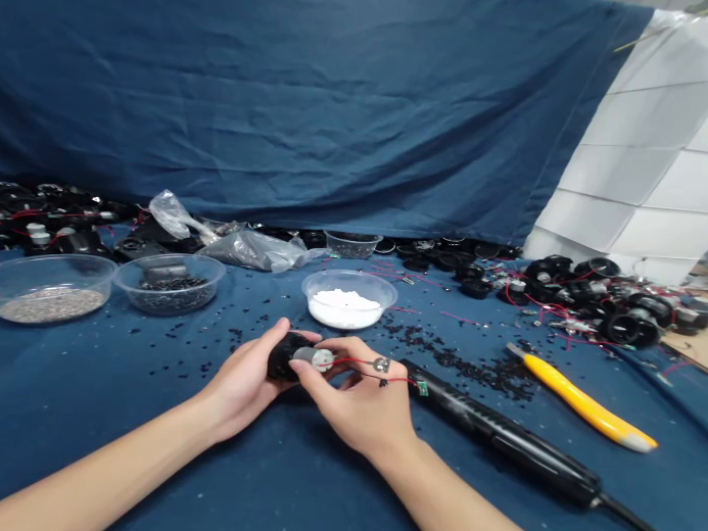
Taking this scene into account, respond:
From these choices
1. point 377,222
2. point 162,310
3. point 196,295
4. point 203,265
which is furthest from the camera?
point 377,222

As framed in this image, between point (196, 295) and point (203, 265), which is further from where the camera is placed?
point (203, 265)

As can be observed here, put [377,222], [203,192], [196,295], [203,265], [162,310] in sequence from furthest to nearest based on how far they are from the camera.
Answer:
[377,222], [203,192], [203,265], [196,295], [162,310]

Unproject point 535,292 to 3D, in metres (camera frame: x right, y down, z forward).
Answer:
(0.342, 0.066, 0.635)

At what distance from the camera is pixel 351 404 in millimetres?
263

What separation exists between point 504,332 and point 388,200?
42.5 cm

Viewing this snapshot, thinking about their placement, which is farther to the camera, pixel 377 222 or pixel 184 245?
pixel 377 222

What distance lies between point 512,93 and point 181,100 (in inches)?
23.52

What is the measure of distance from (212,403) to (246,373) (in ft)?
0.113

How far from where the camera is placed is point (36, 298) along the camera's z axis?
41.3 cm

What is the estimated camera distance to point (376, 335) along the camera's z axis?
1.524 feet

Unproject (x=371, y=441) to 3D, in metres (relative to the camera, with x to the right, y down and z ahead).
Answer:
(0.013, 0.176, 0.258)

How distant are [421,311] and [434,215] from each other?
1.082 ft

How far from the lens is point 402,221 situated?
0.741 m

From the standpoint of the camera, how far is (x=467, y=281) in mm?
647

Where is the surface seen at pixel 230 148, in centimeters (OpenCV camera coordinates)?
(-22.9, -28.8, 58.2)

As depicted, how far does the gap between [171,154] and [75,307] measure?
0.385 meters

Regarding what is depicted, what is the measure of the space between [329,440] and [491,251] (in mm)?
719

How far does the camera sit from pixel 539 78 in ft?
1.908

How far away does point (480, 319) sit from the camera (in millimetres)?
550

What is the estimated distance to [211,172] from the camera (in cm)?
60.9

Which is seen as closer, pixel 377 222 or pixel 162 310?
pixel 162 310

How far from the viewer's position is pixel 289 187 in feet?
2.082
